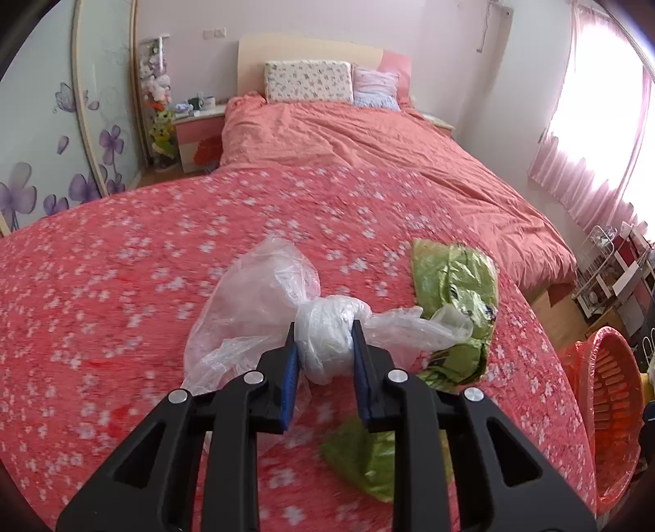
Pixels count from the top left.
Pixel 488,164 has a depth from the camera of 89 in.
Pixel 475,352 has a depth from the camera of 5 in.
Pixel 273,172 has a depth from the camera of 11 in.
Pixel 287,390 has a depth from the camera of 3 in.
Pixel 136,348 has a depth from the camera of 5 in.
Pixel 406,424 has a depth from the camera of 2 in.
